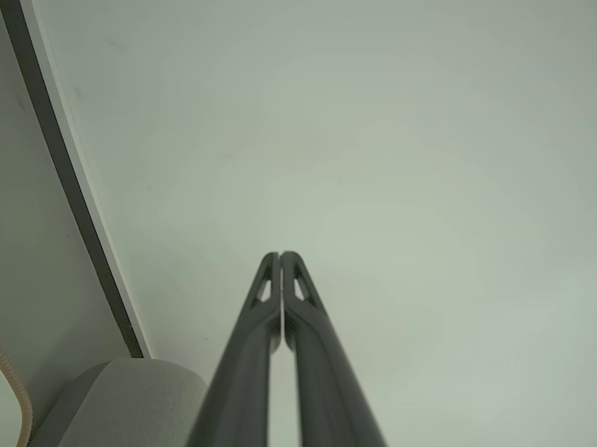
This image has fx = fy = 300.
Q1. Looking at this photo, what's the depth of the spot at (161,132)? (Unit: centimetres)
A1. 59.4 cm

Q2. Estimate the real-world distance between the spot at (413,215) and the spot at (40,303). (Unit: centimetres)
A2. 82.4 cm

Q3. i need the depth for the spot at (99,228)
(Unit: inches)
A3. 26.5 in

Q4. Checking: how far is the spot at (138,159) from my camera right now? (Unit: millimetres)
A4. 617 mm

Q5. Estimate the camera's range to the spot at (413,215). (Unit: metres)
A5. 0.703 m

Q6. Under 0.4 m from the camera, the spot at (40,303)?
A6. no

